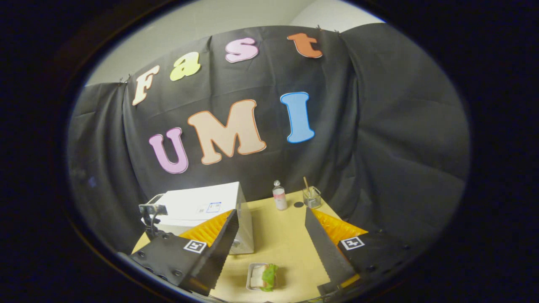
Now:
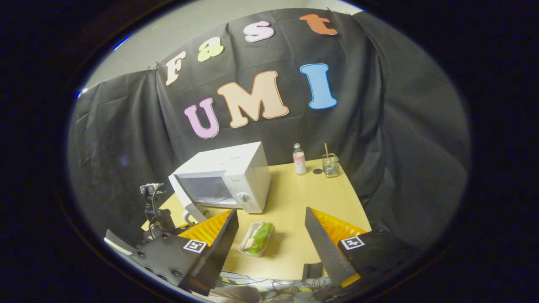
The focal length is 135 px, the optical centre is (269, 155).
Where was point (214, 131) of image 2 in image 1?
[183, 166]
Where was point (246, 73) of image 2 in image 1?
[221, 100]
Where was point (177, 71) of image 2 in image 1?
[145, 89]
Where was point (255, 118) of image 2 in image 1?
[229, 154]
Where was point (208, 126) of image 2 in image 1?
[176, 160]
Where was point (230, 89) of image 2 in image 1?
[202, 119]
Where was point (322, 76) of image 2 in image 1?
[302, 106]
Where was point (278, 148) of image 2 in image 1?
[254, 184]
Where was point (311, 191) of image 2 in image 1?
[299, 227]
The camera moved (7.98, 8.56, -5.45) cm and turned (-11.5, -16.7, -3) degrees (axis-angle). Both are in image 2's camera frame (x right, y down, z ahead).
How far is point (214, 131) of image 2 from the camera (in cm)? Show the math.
In image 1: (183, 166)
Lens distortion: too large to triangulate
Estimated depth ≈ 84.9 cm
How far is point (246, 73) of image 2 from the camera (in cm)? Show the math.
In image 1: (221, 100)
Lens distortion: too large to triangulate
Estimated depth ≈ 61.6 cm
